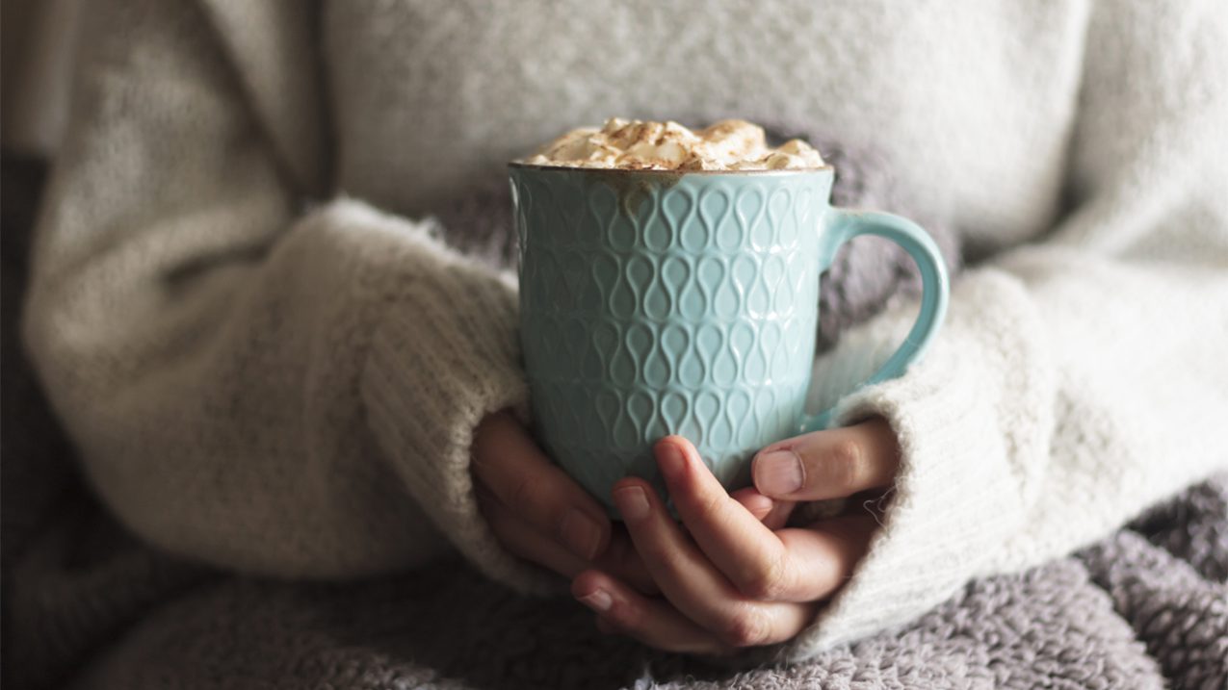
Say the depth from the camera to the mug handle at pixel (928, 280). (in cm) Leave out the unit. 44.0
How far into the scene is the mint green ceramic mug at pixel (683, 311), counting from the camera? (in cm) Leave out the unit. 40.9
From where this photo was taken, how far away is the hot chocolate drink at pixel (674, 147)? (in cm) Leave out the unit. 41.4
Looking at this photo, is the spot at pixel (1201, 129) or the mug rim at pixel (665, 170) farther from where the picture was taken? spot at pixel (1201, 129)
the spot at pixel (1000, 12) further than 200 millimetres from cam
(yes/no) Yes.
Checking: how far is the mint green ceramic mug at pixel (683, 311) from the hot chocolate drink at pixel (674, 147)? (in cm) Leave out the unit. 4.5
